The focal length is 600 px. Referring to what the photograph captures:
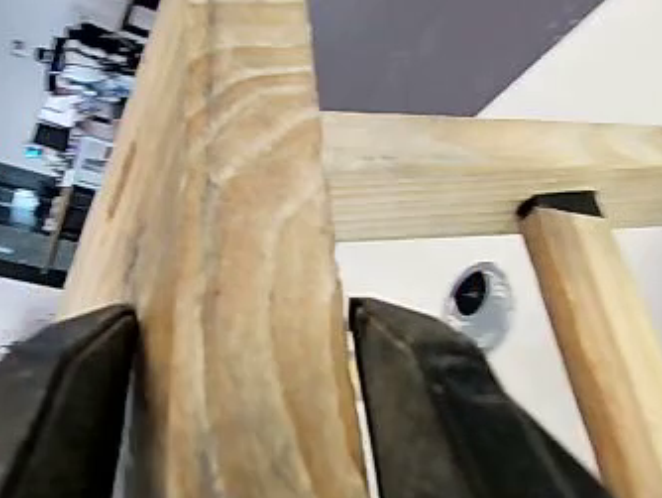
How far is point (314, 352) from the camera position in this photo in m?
0.083

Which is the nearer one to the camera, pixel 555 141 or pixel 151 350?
pixel 151 350

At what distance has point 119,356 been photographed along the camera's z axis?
83mm

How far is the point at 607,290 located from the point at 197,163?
0.135 m

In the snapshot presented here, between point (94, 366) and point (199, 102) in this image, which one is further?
point (199, 102)

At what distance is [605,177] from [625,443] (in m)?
0.076

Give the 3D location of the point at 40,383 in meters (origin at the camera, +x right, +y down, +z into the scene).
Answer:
(-0.034, 0.016, 0.066)

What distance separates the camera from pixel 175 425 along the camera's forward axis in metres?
0.073

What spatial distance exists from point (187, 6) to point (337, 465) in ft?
0.300

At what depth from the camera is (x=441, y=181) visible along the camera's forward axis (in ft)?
0.558

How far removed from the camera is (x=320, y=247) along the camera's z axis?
9.3cm

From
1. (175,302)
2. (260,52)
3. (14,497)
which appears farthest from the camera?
(260,52)

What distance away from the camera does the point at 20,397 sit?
64mm

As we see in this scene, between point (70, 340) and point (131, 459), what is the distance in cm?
2.0

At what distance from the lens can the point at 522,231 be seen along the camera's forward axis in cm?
19.5

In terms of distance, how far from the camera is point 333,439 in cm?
7.7

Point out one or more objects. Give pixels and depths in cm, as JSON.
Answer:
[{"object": "seat board", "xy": [230, 379], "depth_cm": 7.7}, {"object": "crossbar", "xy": [551, 171], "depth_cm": 18.2}]

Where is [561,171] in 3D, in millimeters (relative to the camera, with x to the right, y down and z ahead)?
(66, -22, 183)
